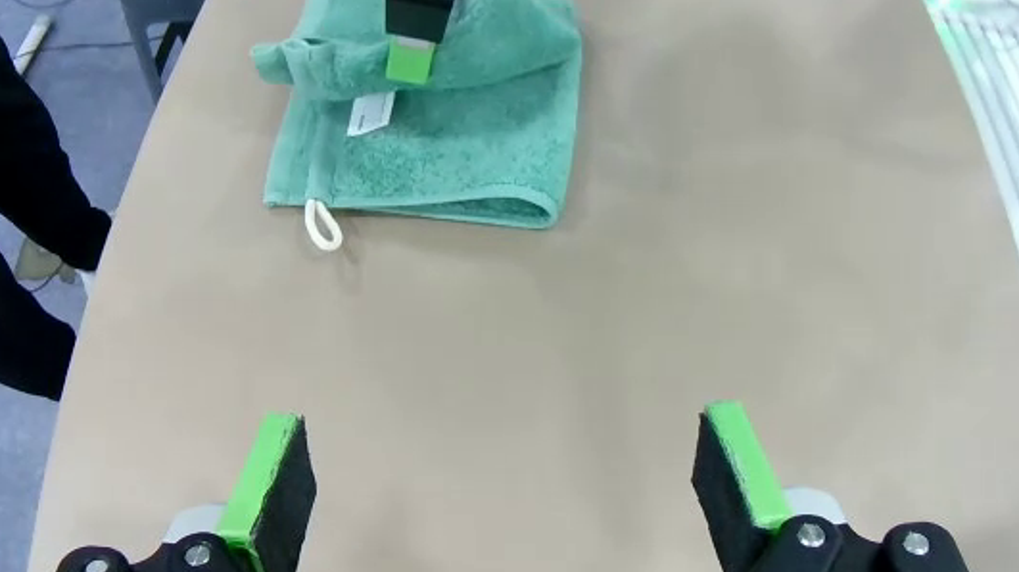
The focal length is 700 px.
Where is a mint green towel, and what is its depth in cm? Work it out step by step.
Location: (473, 146)
Endpoints: (259, 74), (577, 103)
Size in pixels = sqrt((577 - 259)^2 + (103 - 74)^2) = 319 px
Actual size ≈ 20.4 cm
Depth = focal length * actual size / size in pixels = 700 * 20.4 / 319 = 44.8 cm
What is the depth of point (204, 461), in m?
0.322
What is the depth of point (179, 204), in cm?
39.9
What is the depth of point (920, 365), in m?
0.348
